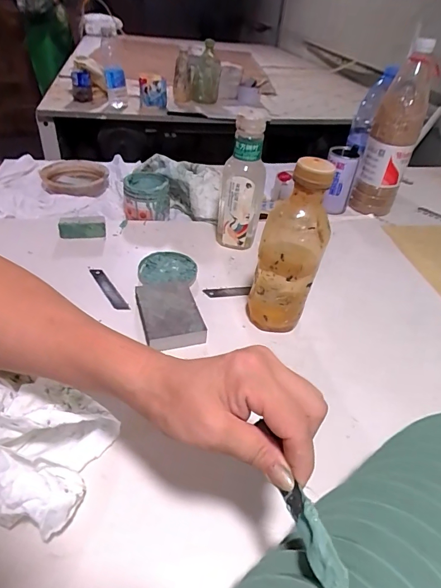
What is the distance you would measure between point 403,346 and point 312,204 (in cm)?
22.9

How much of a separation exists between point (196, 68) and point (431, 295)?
1186 millimetres

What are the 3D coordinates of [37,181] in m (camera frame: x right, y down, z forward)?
(-0.390, -0.241, 0.802)

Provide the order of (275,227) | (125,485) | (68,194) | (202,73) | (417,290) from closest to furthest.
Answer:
(125,485) < (275,227) < (417,290) < (68,194) < (202,73)

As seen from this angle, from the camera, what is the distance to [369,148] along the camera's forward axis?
0.721 meters

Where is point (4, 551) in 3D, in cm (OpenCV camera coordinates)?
(-16.3, 19.4, 28.3)

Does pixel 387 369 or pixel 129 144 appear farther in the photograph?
pixel 129 144

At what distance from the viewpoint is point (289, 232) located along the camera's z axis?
396 millimetres

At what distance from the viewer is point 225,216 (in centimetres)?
59.0

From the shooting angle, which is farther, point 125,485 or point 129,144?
point 129,144

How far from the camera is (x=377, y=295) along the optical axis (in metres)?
0.539

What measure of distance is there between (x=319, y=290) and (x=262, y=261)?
0.167 meters

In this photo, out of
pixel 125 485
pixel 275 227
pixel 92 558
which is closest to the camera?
pixel 92 558

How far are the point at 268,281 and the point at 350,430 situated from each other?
17.8 centimetres

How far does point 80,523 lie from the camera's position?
302mm

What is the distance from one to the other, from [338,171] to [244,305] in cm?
37.7

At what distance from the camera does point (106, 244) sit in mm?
602

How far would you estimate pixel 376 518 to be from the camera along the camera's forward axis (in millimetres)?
227

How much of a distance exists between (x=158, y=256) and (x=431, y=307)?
396mm

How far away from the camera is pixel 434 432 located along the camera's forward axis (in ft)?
0.922

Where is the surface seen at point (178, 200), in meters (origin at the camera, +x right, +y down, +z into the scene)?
(-0.082, -0.182, 0.733)

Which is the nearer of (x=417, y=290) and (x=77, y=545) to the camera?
(x=77, y=545)

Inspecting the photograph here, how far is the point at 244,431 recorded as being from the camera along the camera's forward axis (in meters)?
0.224
